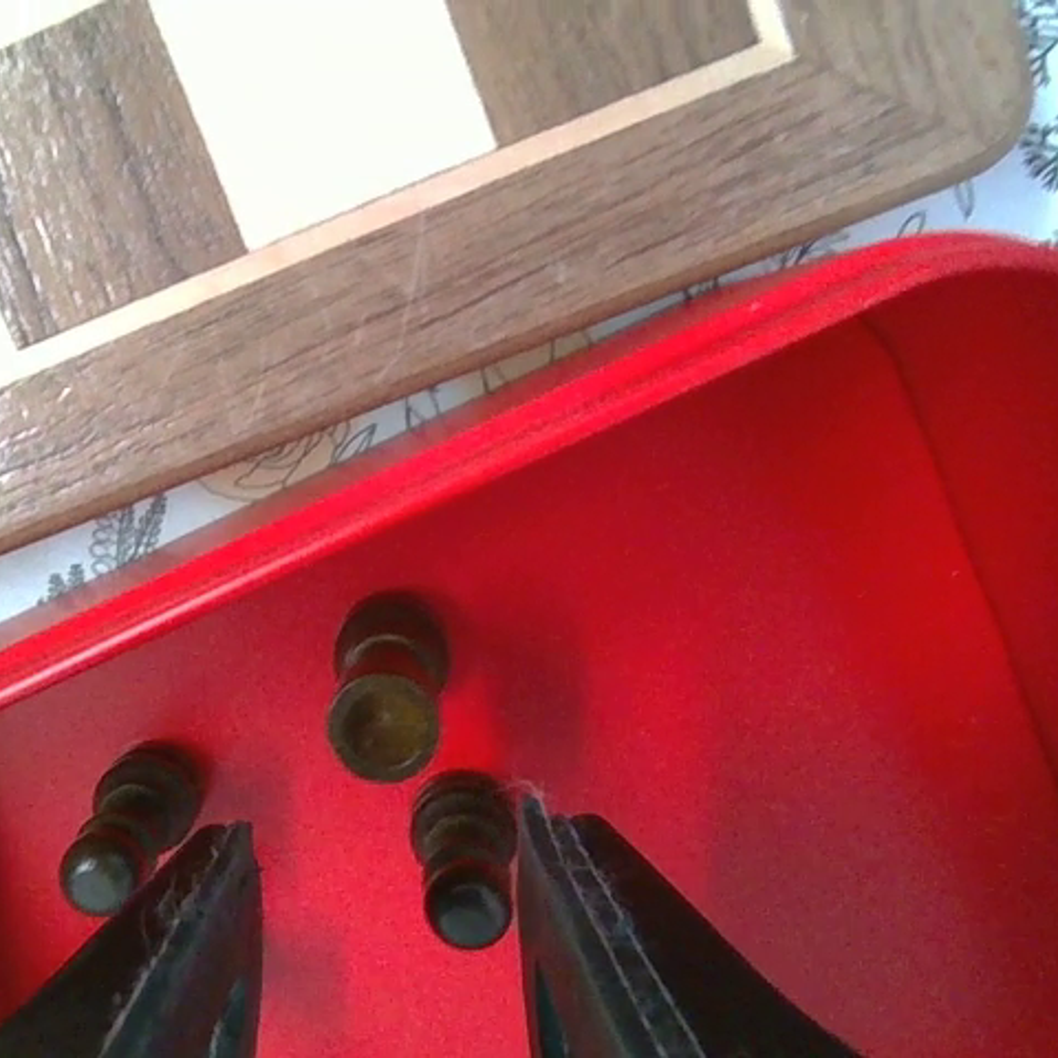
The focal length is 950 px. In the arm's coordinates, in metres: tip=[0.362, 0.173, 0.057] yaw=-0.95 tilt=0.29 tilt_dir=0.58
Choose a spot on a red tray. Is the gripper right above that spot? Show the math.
Red tray: pixel (849, 563)
Where the gripper would land: (409, 812)
Offset right in the picture ≈ 0.062 m
Offset up in the picture ≈ 0.023 m
Picture right, in the arm's axes = (cos(yaw), sin(yaw)) = (cos(-0.95), sin(-0.95)) = (0.582, -0.813)
Picture up, in the arm's axes = (-sin(yaw), cos(yaw)) = (0.813, 0.582)
Move = offset right × picture right + offset up × picture up = 0.062 × (0.582, -0.813) + 0.023 × (0.813, 0.582) = (0.055, -0.037) m
Goal = tip + move = (0.362, 0.173) + (0.055, -0.037) = (0.417, 0.136) m
Distance to move = √(0.055² + (-0.037)²) = 0.066 m
Lined up (within 0.02 m)? 0.066 ≥ 0.02, so no
